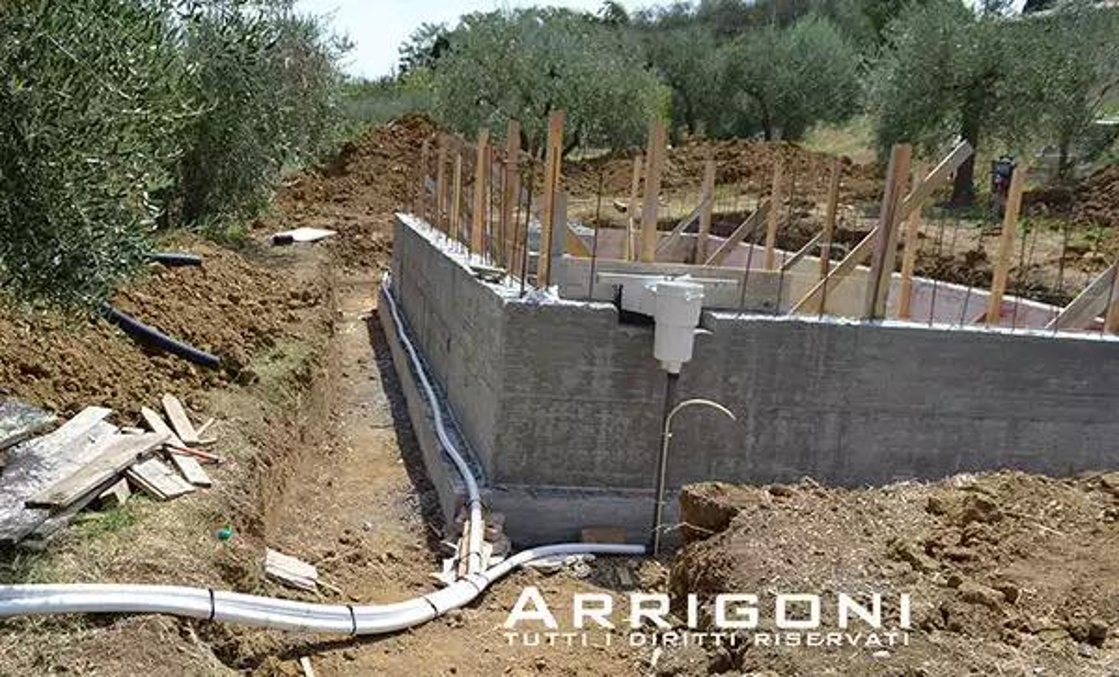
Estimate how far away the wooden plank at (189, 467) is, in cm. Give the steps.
Edge pixels: (171, 447), (203, 486)
True span ≈ 39.9 cm
Span in the image = √((203 - 171)² + (486 - 447)²) = 50 px
Focal length ≈ 870 px
Distance = focal length × true span / span in the image = 870 × 39.9 / 50 = 694.3 cm
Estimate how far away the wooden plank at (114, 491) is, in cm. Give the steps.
Edge pixels: (100, 507), (129, 485)
True span ≈ 24.7 cm
Span in the image = √((129 - 100)² + (507 - 485)²) = 36 px
Distance = focal length × true span / span in the image = 870 × 24.7 / 36 = 596.9 cm
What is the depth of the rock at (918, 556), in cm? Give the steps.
Edge pixels: (893, 542), (937, 570)
True span ≈ 30.5 cm
Span in the image = √((937 - 893)² + (570 - 542)²) = 52 px
Distance = focal length × true span / span in the image = 870 × 30.5 / 52 = 510.3 cm
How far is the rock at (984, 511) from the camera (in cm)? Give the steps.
Edge pixels: (963, 512), (1001, 512)
True span ≈ 23.6 cm
Span in the image = 1001 - 963 = 38 px
Distance = focal length × true span / span in the image = 870 × 23.6 / 38 = 540.3 cm
